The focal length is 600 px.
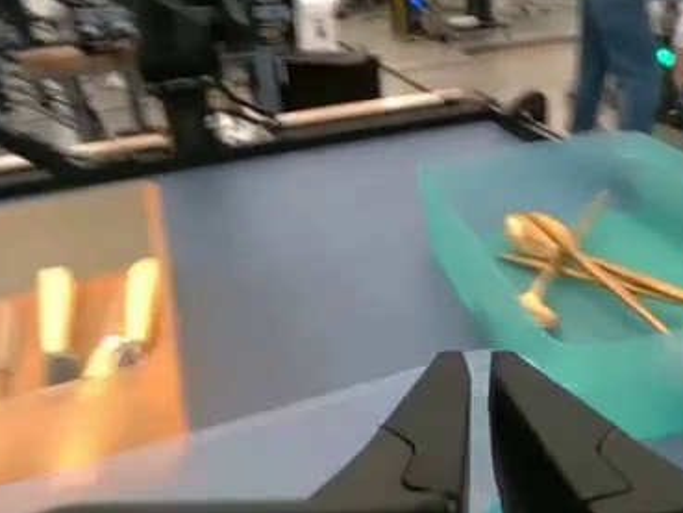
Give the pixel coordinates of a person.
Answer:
[635, 19]

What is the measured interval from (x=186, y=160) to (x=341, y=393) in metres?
0.459

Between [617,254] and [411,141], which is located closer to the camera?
[617,254]

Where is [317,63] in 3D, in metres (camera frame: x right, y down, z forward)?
(-0.095, -0.830, 2.678)

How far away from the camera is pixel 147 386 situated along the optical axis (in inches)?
10.54

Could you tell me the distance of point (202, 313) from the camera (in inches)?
16.72

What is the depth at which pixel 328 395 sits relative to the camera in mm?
327

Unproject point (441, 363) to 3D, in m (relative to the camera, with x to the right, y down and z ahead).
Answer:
(0.017, 0.018, 0.098)

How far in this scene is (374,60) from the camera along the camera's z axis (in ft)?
9.281

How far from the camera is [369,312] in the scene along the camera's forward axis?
39.8 centimetres

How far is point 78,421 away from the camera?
26.7cm

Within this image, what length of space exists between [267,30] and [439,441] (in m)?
0.539

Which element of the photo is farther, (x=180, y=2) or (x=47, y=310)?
(x=180, y=2)

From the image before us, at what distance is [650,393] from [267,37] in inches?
17.55

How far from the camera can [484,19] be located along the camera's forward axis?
16.058 ft

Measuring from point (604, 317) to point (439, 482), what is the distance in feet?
1.068

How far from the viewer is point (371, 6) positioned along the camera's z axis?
4954mm

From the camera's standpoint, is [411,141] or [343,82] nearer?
[411,141]
